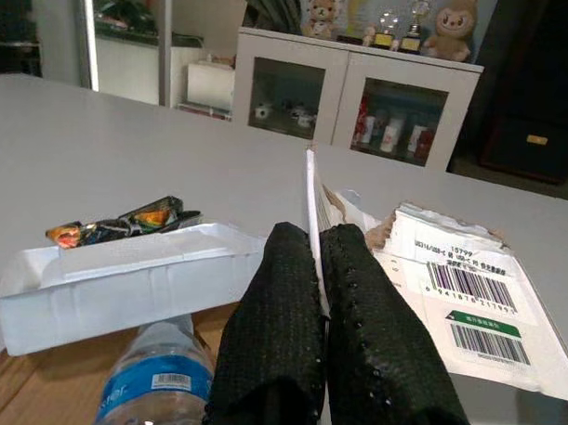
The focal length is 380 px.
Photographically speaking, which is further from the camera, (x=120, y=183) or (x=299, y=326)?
(x=120, y=183)

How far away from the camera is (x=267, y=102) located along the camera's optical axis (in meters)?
1.196

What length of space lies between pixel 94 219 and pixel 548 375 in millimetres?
353

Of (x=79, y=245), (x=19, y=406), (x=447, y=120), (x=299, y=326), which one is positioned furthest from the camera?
(x=447, y=120)

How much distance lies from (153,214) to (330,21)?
1140mm

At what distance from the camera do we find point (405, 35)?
3.920ft

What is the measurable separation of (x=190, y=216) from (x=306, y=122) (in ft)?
2.909

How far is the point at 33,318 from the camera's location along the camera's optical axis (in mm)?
184

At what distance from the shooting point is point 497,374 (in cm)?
12.1

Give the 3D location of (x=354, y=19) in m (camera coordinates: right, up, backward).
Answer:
(0.231, 0.634, -1.230)

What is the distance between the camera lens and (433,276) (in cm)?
15.4

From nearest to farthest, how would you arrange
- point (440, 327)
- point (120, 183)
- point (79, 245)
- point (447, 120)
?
point (440, 327), point (79, 245), point (120, 183), point (447, 120)

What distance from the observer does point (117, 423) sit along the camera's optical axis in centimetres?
14.5

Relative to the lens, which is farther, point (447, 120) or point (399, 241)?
point (447, 120)

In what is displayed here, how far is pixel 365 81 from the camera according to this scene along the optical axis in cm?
107.4

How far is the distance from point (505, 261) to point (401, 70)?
983 millimetres

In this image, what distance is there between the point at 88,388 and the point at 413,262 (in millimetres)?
179

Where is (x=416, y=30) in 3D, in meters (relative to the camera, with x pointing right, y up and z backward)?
(0.417, 0.578, -1.182)

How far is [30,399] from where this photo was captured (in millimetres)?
193

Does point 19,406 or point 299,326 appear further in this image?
point 19,406

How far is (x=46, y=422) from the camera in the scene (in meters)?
0.186

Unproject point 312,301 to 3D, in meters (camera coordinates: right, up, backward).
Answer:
(0.005, -0.016, -0.067)
